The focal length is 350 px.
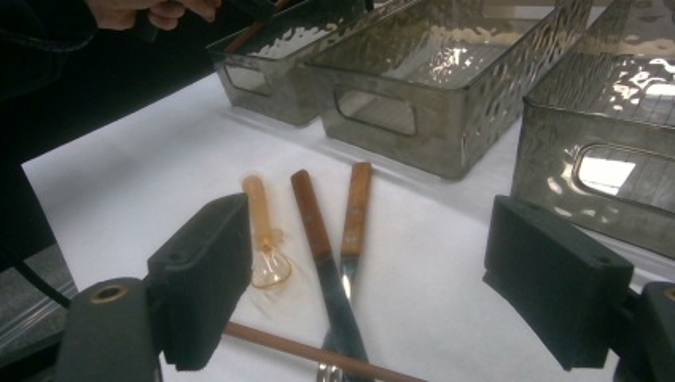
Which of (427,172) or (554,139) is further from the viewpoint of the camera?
(427,172)

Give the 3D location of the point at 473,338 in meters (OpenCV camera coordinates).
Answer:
(0.070, 0.075, 0.175)

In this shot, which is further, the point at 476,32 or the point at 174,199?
the point at 476,32

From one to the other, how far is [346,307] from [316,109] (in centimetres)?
24.2

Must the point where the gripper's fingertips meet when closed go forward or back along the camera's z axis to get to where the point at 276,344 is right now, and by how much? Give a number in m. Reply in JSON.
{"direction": "forward", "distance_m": 0.074}

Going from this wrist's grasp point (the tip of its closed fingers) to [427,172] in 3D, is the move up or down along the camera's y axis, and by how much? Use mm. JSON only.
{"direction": "up", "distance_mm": 21}

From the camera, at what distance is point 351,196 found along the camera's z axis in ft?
0.852

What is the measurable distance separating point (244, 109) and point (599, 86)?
379mm

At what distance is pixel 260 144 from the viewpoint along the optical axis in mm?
367

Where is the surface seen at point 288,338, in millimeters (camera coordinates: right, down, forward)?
(-27, 84, 196)

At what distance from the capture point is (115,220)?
1.033 feet

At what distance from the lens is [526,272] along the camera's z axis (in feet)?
0.280

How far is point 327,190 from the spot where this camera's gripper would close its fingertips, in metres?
0.176

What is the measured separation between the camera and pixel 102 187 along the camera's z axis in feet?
1.195

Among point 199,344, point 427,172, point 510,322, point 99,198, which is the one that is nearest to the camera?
point 199,344

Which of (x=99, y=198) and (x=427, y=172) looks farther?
(x=99, y=198)

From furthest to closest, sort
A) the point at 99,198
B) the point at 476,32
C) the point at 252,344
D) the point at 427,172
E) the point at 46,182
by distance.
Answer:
the point at 476,32 > the point at 46,182 > the point at 99,198 > the point at 427,172 > the point at 252,344

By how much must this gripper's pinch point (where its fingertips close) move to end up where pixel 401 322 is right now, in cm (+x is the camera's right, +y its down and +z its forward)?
(2.7, 6.6, 7.7)

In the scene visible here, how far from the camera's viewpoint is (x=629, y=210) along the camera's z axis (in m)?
0.181

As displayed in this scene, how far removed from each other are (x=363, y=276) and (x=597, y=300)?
157 millimetres

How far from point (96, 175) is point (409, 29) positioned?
0.395 meters

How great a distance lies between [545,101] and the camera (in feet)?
0.704

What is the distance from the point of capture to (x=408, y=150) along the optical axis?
10.87 inches

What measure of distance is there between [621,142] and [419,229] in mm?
118

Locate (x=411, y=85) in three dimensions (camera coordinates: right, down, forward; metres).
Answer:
(0.050, -0.072, 0.233)

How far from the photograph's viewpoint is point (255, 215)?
26.9 cm

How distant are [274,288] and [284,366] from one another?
5.1 centimetres
